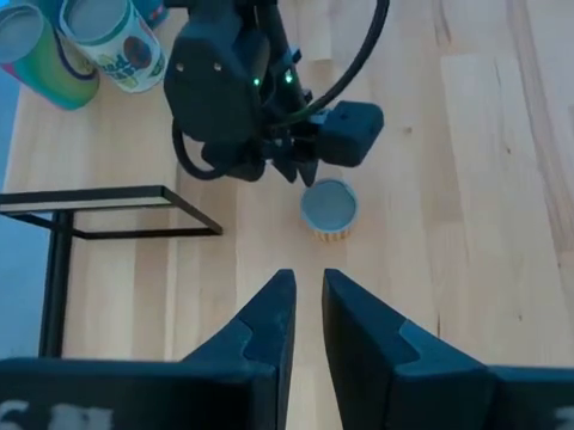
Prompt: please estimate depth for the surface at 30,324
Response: Approximately 1.413 m.

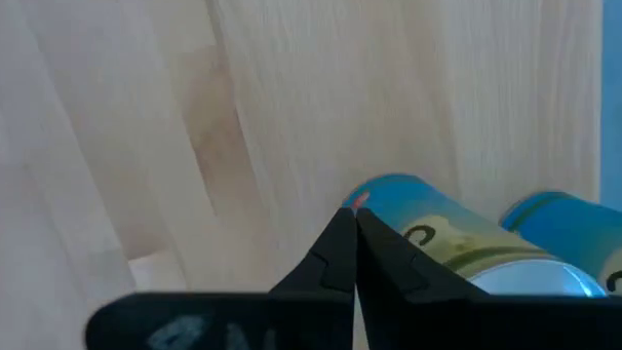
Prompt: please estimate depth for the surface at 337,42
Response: Approximately 0.159 m.

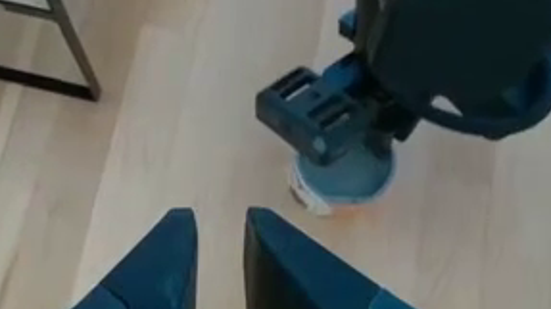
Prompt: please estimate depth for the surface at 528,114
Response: Approximately 0.302 m.

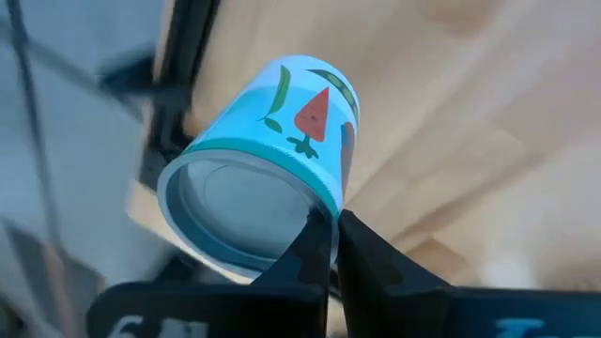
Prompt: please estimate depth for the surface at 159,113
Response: Approximately 0.252 m.

